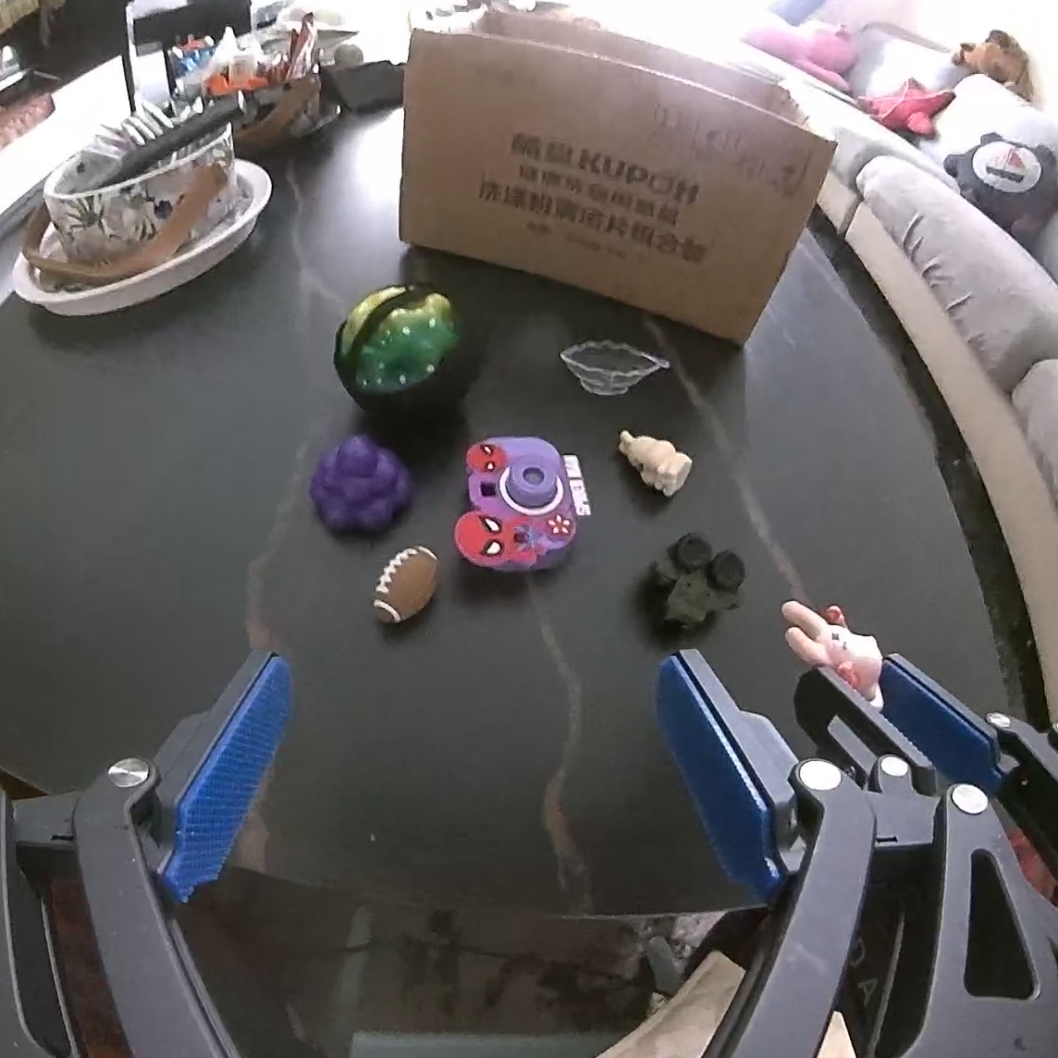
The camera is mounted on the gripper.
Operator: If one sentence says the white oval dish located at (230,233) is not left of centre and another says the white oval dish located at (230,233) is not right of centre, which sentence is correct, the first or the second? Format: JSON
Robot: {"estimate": "the second"}
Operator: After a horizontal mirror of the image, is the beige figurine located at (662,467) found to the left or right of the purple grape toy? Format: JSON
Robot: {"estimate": "left"}
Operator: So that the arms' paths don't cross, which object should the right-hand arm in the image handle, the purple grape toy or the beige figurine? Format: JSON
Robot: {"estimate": "the beige figurine"}
